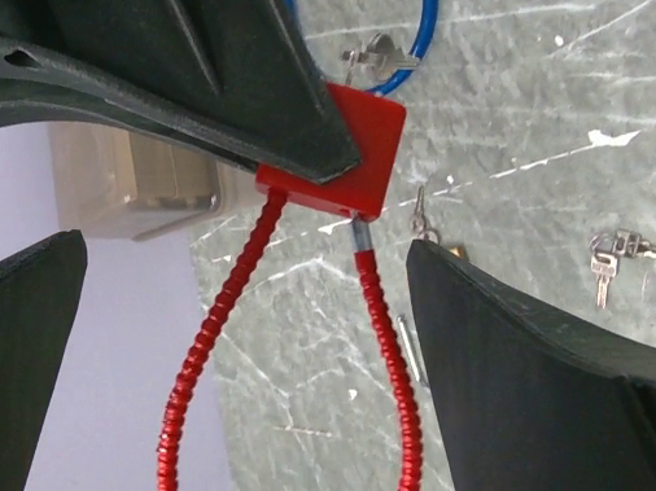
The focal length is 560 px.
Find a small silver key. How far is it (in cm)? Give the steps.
Location: (604, 261)
Endpoints: (604, 251), (604, 307)
Apparent size = 307 - 251 = 56 px
Real size ≈ 4.1 cm
Distance from the camera = focal length · real size / apparent size = 560 · 4.1 / 56 = 41.0 cm
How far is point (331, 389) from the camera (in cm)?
62.3
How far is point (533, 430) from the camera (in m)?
0.080
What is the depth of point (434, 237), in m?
0.511
